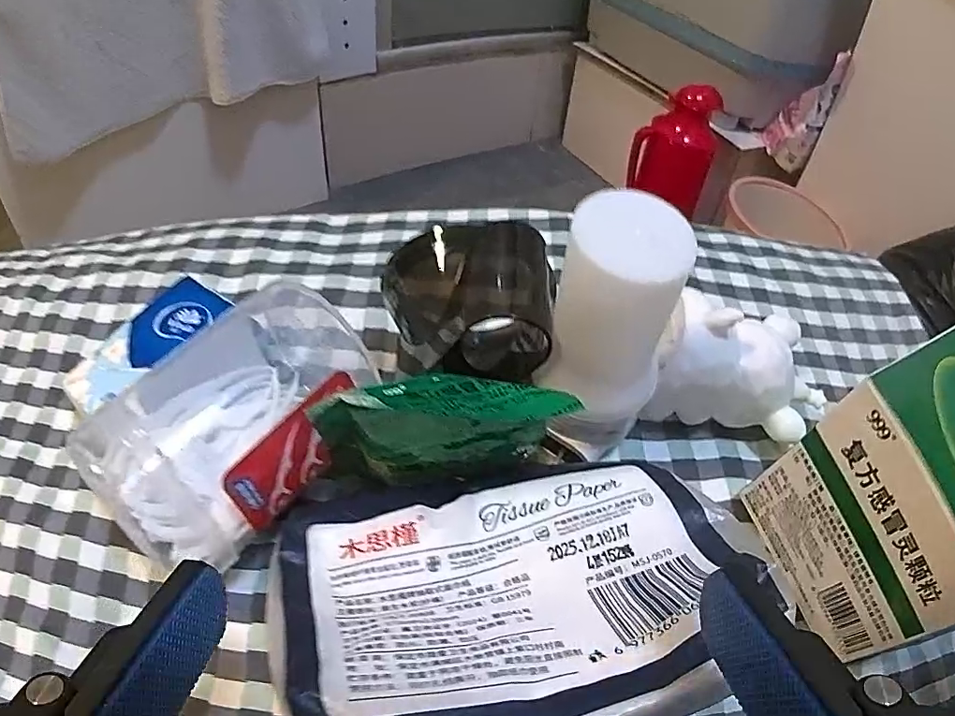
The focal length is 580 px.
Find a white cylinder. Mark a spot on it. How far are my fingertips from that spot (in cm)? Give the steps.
Where the fingertips would meet: at (460, 555), depth ≈ 13.1 cm
White cylinder: at (632, 250), depth ≈ 12.8 cm
Ahead = object depth − fingertip depth = 12.8 − 13.1 = -0.3 cm
Right of the fingertips ≈ 4.0 cm
Down from the fingertips ≈ -7.1 cm
Distance = √(ahead² + right² + down²) = √((-0.3)² + 4.0² + (-7.1)²) = 8.2 cm
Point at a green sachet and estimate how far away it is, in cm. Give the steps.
Location: (429, 427)
Edge pixels: (324, 441), (581, 405)
Size in pixels = √((581 − 324)² + (441 − 405)²) = 260 px
True size ≈ 7.0 cm
Distance = focal length × true size ÷ size in pixels = 580 × 7.0 ÷ 260 = 15.6 cm
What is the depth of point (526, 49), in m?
1.068
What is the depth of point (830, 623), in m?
0.154
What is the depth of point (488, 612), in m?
0.133
